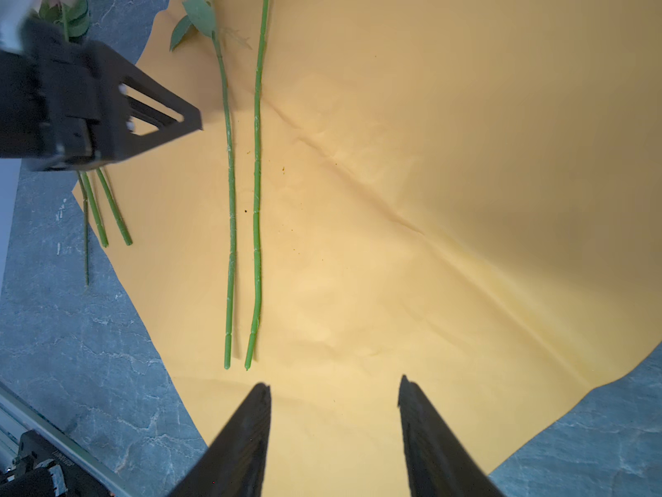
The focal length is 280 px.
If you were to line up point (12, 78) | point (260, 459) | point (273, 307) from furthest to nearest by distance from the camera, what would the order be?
point (273, 307) > point (12, 78) > point (260, 459)

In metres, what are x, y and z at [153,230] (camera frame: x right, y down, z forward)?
(-0.216, -0.021, 0.343)

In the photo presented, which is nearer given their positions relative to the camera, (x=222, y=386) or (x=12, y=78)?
(x=12, y=78)

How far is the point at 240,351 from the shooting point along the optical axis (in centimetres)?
28.2

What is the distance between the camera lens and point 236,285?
0.287 meters

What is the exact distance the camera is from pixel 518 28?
19.6 cm

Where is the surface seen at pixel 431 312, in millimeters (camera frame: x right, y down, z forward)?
(76, 45, 212)

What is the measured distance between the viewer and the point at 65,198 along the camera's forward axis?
1.406ft

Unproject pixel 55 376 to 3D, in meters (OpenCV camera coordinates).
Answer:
(-0.399, 0.173, 0.414)

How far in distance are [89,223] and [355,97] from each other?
1.337ft

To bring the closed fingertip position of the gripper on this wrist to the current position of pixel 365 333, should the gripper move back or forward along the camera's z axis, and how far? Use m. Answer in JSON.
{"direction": "forward", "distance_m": 0.136}

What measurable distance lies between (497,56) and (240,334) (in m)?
0.312

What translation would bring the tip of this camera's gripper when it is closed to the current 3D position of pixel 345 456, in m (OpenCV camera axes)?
(0.012, 0.112, 0.139)

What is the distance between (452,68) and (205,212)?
26.9 cm

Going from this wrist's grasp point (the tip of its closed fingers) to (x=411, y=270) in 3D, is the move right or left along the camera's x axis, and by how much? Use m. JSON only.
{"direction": "right", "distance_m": 0.064}

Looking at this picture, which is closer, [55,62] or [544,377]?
[55,62]

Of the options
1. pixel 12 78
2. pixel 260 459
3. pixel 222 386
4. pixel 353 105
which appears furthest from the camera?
pixel 222 386

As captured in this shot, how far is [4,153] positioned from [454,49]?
299 millimetres

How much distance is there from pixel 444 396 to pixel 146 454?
0.341 m

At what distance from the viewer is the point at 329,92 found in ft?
0.830

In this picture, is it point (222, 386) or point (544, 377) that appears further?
point (222, 386)

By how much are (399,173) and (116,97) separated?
0.659ft

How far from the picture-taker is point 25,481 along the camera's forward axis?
357mm

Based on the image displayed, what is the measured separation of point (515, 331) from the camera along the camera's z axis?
0.625 feet

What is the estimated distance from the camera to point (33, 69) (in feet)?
0.515

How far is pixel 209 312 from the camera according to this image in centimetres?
30.0

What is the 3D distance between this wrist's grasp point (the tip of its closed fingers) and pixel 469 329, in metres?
0.146
